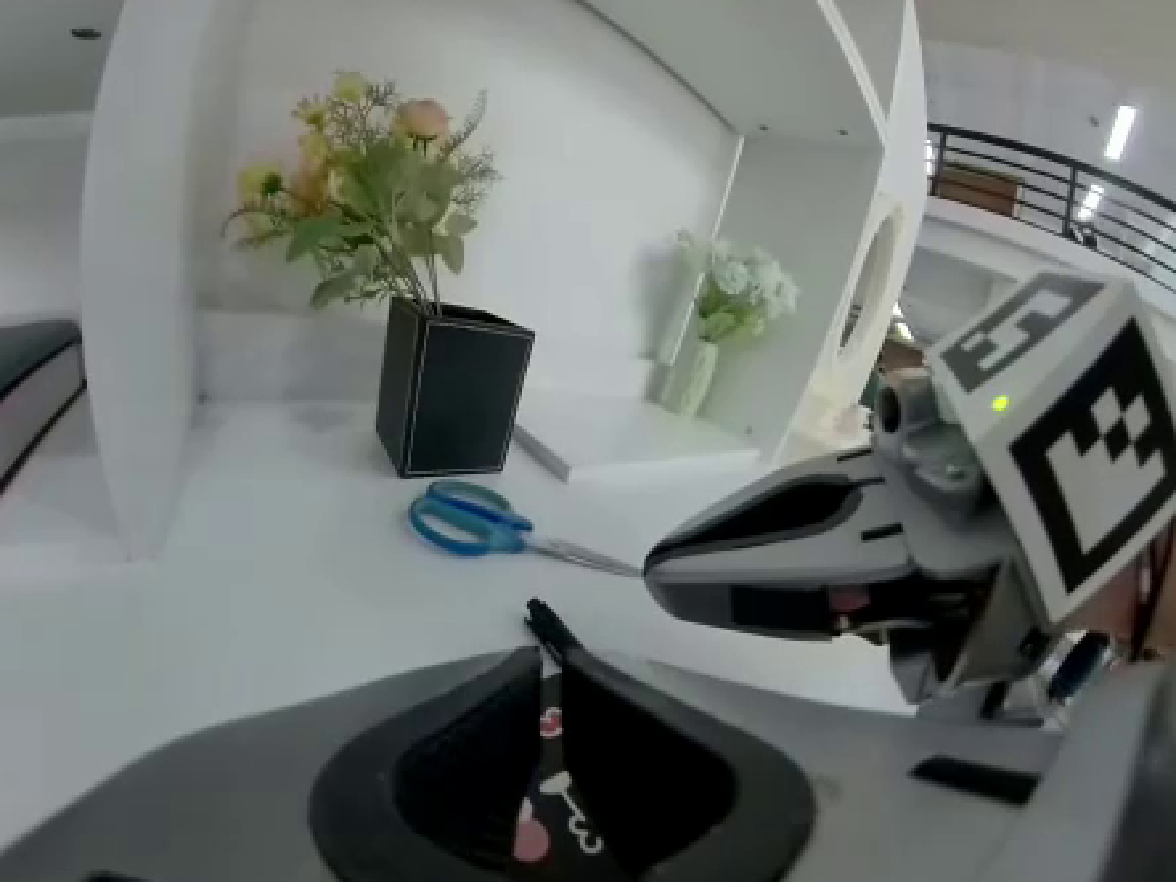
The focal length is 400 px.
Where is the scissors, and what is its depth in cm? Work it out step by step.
Position in the image: (488, 525)
Opposite edges: (412, 506), (602, 553)
Apparent span = √((602 - 412)² + (553 - 506)²) = 196 px
Real span ≈ 12.7 cm
Depth = focal length · real span / apparent span = 400 · 12.7 / 196 = 25.9 cm
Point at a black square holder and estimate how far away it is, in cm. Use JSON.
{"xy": [454, 366], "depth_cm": 26.1}
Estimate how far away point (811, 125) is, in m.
0.423
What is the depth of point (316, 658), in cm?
13.9
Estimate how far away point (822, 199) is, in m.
0.468
